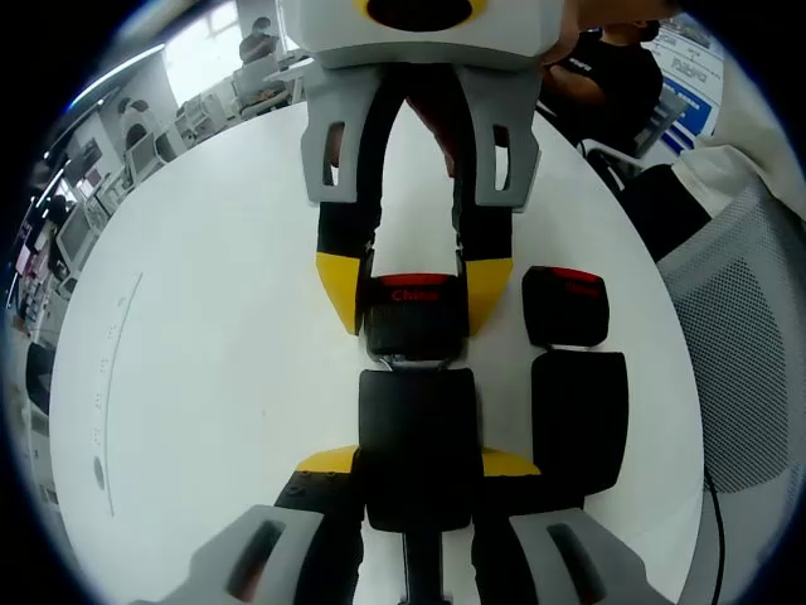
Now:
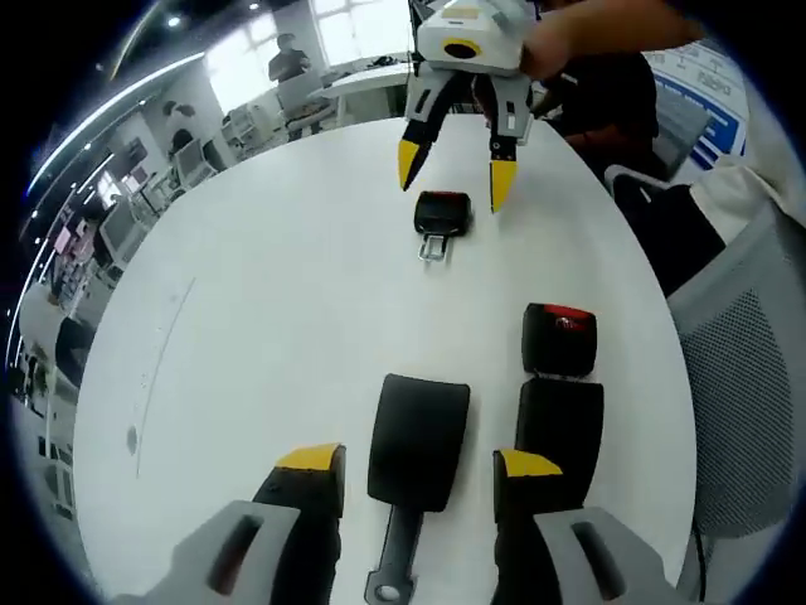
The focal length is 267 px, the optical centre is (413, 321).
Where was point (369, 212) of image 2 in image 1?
hidden
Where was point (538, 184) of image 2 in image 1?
hidden
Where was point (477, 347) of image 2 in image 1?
hidden
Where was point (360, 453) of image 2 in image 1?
hidden
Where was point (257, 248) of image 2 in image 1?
[200, 221]
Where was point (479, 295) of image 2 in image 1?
hidden
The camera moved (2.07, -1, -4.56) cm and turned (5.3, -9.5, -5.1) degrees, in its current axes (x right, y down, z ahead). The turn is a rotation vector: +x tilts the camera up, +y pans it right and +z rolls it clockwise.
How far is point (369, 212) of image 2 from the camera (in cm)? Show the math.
Same point in image 1: hidden, so can't triangulate
Depth by eye ≈ 28.5 cm
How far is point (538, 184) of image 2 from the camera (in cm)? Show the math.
Same point in image 1: hidden, so can't triangulate
Depth by eye ≈ 29.0 cm
